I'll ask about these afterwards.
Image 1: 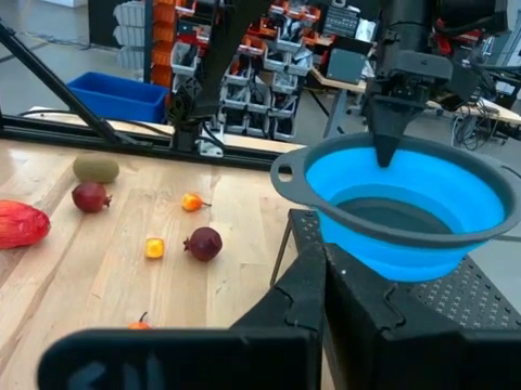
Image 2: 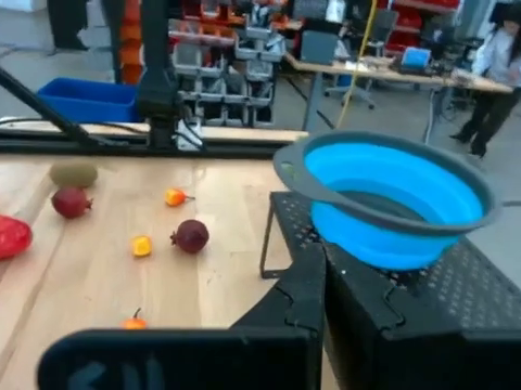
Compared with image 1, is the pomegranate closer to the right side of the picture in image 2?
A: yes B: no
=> B
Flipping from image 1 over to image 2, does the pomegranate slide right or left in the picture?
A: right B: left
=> B
